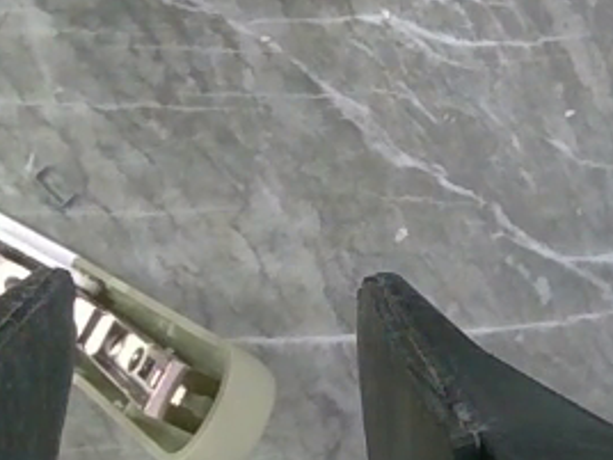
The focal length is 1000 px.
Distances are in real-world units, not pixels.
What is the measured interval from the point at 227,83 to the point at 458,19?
8.4cm

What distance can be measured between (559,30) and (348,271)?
114 mm

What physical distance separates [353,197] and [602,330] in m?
0.10

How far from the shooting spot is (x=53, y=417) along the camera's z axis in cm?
13.4

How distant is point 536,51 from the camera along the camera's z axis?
34.9 centimetres

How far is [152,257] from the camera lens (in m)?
0.32

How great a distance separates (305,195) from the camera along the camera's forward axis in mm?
329

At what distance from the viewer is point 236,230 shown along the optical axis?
32.3 centimetres

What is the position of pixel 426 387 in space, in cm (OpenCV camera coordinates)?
(1.1, 1.5, 9.7)

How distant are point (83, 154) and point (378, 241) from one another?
0.332 ft

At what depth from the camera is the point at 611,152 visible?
35.6cm

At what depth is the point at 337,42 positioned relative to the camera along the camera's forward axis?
33.2 centimetres

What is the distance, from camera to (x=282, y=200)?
32.7cm

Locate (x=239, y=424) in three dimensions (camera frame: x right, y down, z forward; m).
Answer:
(-0.014, 0.040, 0.208)

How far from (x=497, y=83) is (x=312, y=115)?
67mm

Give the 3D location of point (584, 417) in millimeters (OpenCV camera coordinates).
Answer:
(25, 17, 91)

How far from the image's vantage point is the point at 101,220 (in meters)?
0.31
